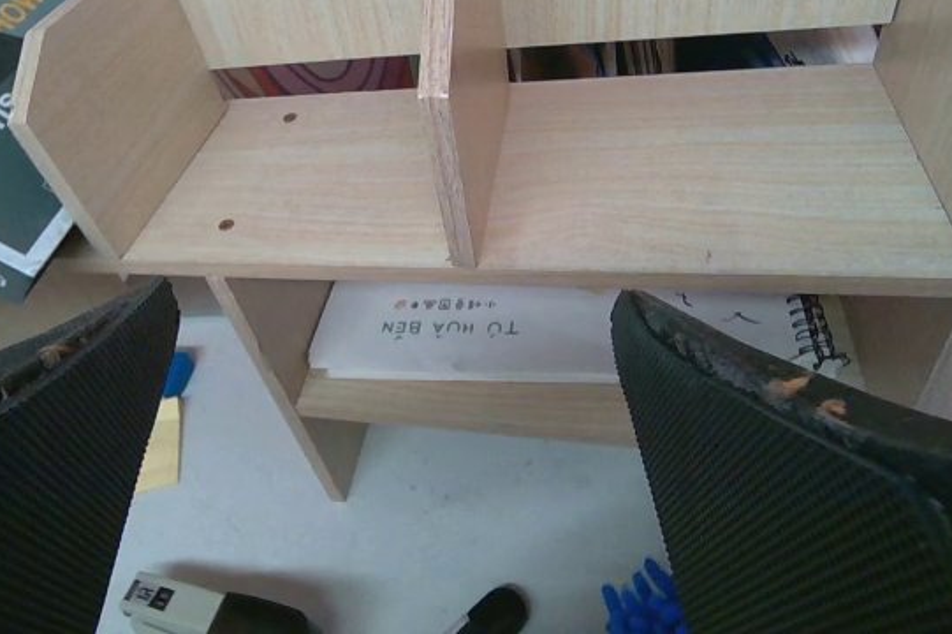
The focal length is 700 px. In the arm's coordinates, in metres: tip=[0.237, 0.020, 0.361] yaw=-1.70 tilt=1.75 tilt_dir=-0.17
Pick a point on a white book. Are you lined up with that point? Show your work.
White book: pixel (386, 330)
Spot straight below the gripper: (468, 541)
Offset right in the picture ≈ -0.054 m
Offset up in the picture ≈ 0.185 m
Picture right, in the arm's axes = (cos(yaw), sin(yaw)) = (cos(-1.70), sin(-1.70)) = (-0.129, -0.992)
Picture up, in the arm's axes = (-sin(yaw), cos(yaw)) = (0.992, -0.129)
Move = offset right · picture right + offset up · picture up = -0.054 · (-0.129, -0.992) + 0.185 · (0.992, -0.129) = (0.190, 0.030) m
New position = tip + move = (0.237, 0.020) + (0.190, 0.030) = (0.427, 0.050) m
Distance to move = √(0.190² + 0.030²) = 0.192 m
Lined up (within 0.02 m)? 0.192 ≥ 0.02, so no
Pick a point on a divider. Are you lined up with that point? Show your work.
Divider: pixel (463, 66)
Spot straight below the gripper: (468, 541)
Offset right in the picture ≈ 0.021 m
Offset up in the picture ≈ 0.141 m
Picture right, in the arm's axes = (cos(yaw), sin(yaw)) = (cos(-1.70), sin(-1.70)) = (-0.129, -0.992)
Picture up, in the arm's axes = (-sin(yaw), cos(yaw)) = (0.992, -0.129)
Move = offset right · picture right + offset up · picture up = 0.021 · (-0.129, -0.992) + 0.141 · (0.992, -0.129) = (0.137, -0.039) m
New position = tip + move = (0.237, 0.020) + (0.137, -0.039) = (0.374, -0.019) m
Distance to move = √(0.137² + (-0.039)²) = 0.142 m
Lined up (within 0.02 m)? 0.142 ≥ 0.02, so no
